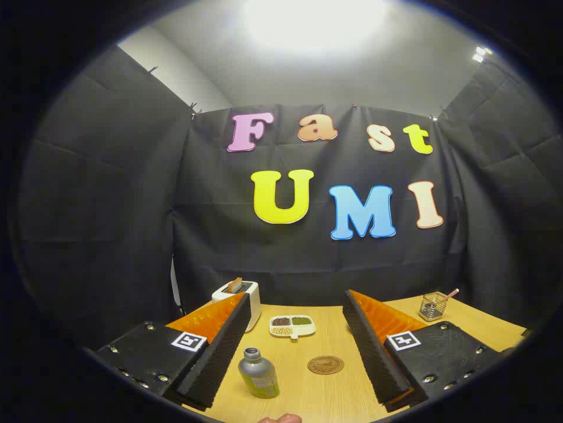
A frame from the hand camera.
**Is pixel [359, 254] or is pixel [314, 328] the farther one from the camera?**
pixel [359, 254]

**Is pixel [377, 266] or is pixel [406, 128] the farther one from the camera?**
pixel [406, 128]

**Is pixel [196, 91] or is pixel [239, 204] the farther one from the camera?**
pixel [196, 91]

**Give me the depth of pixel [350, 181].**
90.4 centimetres

